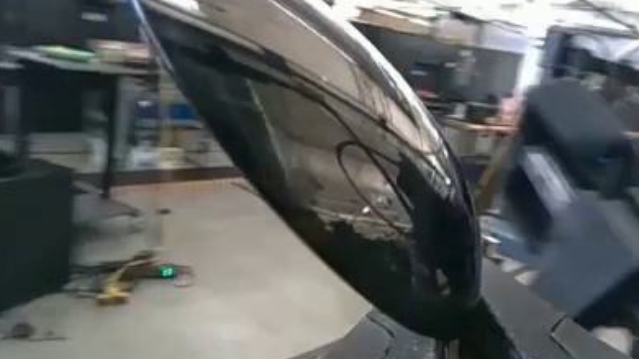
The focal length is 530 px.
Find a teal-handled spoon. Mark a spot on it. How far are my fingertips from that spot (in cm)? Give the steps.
Where the fingertips would meet: at (450, 271), depth: about 11.0 cm
Teal-handled spoon: at (302, 136), depth: about 6.7 cm
Forward = object depth - fingertip depth = 6.7 - 11.0 = -4.3 cm
Right of the fingertips: about -2.3 cm
Down from the fingertips: about -2.4 cm
Straight-line distance = sqrt(forward^2 + right^2 + down^2) = sqrt((-4.3)^2 + (-2.3)^2 + (-2.4)^2) = 5.4 cm
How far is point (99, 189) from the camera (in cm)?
340.3
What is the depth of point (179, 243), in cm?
326.1
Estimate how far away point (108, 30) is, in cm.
309.3
